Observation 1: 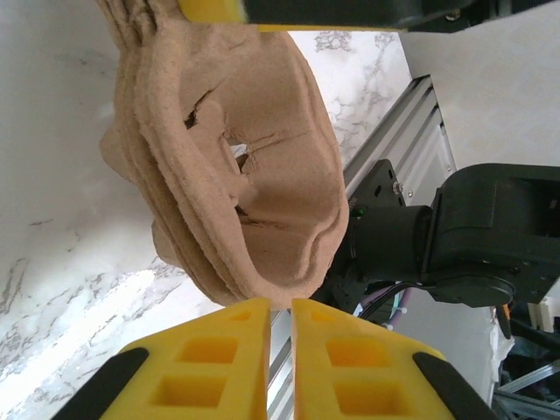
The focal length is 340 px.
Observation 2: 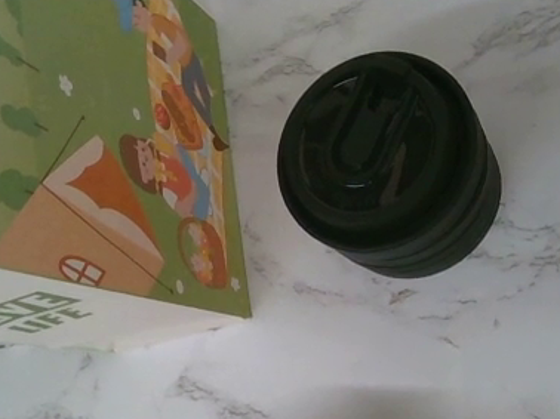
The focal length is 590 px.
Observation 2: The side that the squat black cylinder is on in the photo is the right.
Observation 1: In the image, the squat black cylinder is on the right.
